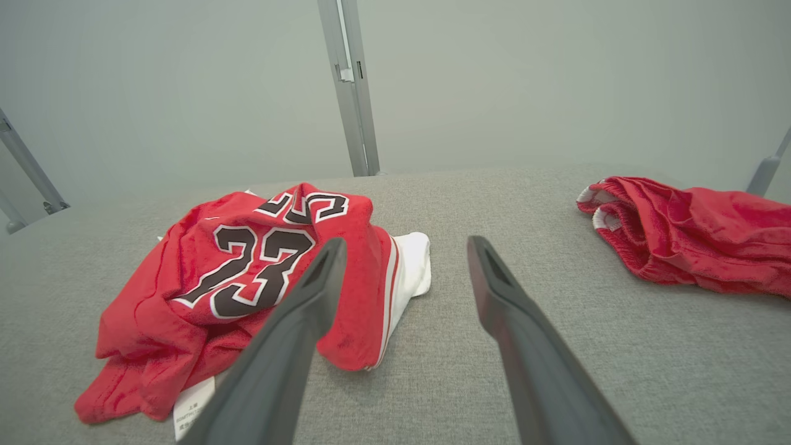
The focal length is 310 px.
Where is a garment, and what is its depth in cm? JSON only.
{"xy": [247, 278], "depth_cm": 21.5}
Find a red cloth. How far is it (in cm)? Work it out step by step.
Position in the image: (693, 241)
Edges: (678, 284), (692, 187)
Size in pixels = √((692 - 678)² + (284 - 187)²) = 98 px
Actual size ≈ 7.1 cm
Depth = focal length · actual size / size in pixels = 310 · 7.1 / 98 = 22.5 cm
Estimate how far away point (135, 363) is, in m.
0.20
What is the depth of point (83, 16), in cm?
63.9
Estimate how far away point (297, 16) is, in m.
0.62
